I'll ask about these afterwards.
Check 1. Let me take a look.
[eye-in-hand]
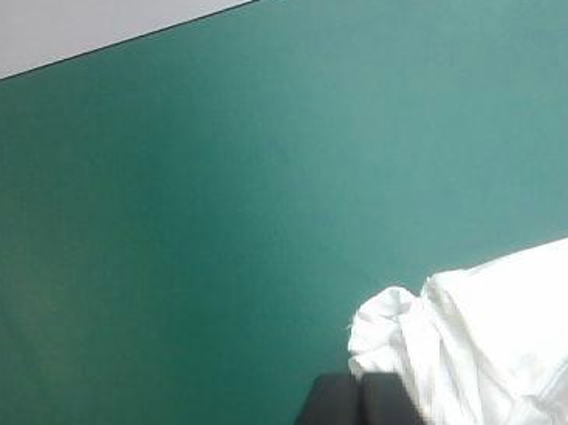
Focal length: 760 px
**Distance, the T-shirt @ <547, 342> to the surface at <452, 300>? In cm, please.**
5.2

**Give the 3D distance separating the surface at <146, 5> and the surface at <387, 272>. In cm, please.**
28.1

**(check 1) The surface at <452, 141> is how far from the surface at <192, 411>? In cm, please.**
22.3

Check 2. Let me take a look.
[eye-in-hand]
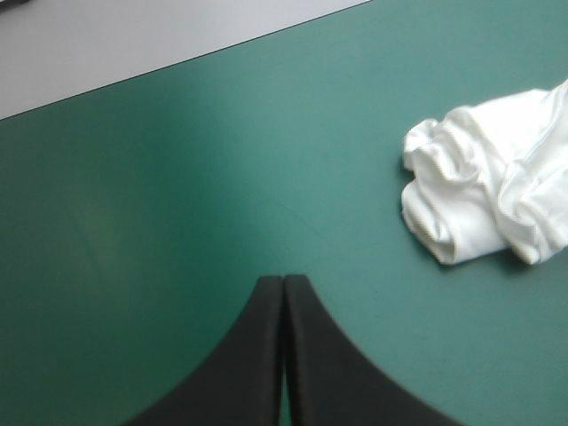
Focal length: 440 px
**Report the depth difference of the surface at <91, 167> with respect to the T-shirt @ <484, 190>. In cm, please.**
9.4

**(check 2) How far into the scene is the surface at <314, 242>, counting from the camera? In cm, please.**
44.4

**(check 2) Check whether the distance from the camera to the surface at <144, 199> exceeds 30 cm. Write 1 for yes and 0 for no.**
1

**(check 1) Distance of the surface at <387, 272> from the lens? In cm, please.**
44.5

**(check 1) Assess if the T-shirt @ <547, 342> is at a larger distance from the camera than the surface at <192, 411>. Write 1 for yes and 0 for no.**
0

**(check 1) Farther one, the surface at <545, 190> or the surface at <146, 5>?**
surface at <146, 5>

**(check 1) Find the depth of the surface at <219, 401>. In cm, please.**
43.9

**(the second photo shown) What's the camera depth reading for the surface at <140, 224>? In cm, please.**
46.9

